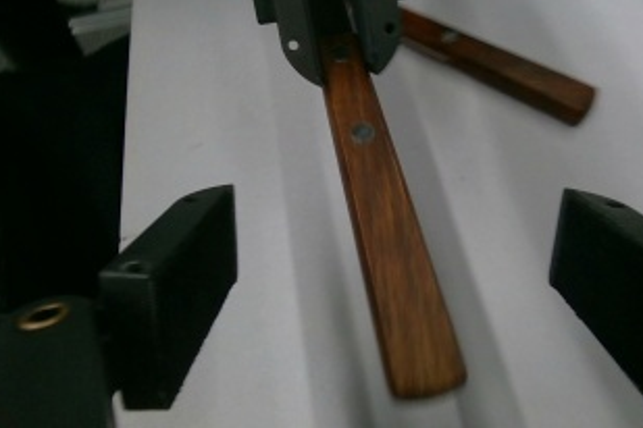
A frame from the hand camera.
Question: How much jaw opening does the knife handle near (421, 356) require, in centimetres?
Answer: 1.4

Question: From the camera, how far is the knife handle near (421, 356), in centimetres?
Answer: 8.8

